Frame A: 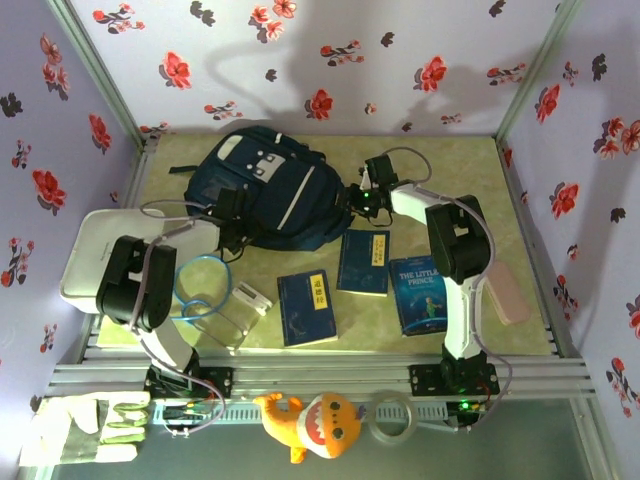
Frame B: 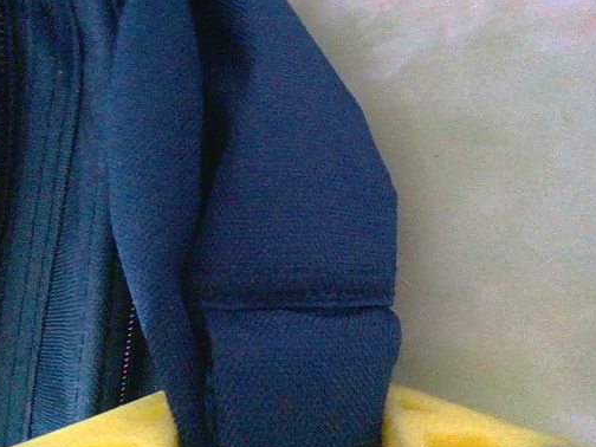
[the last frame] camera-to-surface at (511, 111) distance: 9 centimeters
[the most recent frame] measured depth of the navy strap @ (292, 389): 7 centimeters
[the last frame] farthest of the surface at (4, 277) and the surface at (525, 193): the surface at (4, 277)
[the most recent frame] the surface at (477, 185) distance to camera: 9 centimeters
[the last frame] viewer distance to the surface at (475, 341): 10 centimeters
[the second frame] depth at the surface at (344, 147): 9 centimeters
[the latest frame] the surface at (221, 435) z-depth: 7 centimeters
